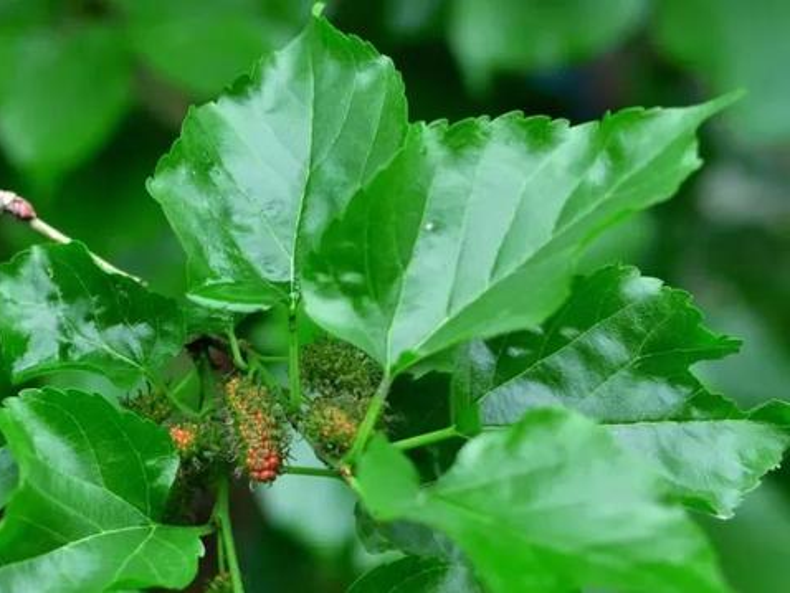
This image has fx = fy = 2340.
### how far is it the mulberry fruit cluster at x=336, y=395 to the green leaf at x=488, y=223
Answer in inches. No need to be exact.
2 in

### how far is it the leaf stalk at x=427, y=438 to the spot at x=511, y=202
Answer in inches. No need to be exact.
2 in

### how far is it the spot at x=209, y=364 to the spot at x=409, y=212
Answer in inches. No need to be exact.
3 in

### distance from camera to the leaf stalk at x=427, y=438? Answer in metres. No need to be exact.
0.42 m

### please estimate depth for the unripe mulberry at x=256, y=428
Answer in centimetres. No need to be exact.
42 cm

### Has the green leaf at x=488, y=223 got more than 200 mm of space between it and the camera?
Yes

